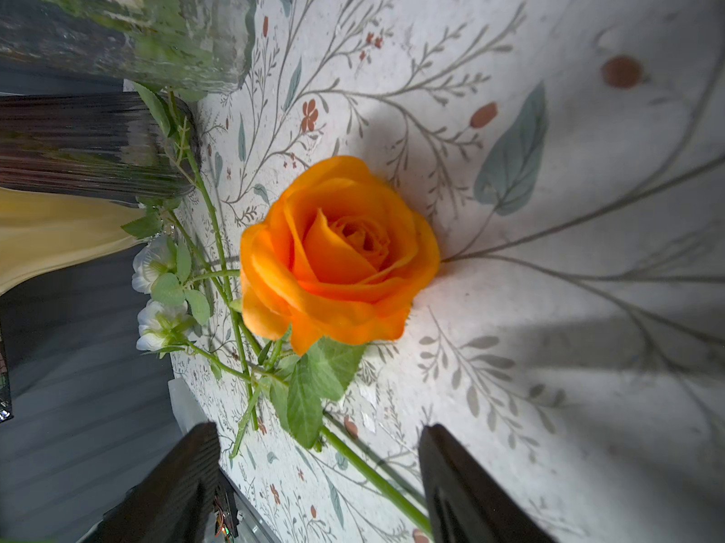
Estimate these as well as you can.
- Lateral shift needed to align the end effector with the green stem located at 341,447? No need to be exact.
- 1 cm to the right
- Tell me the along-axis distance from the gripper's tips to the green stem located at 341,447. No need to be exact.
- 5 cm
- How far must the jaws travel forward to reach the level of the orange rose located at 341,255? No need to be exact.
- 3 cm
- Are you pointing at the orange rose located at 341,255 closely enough that the miss is under 3 cm? Write 1 for yes and 0 for no.
- 0
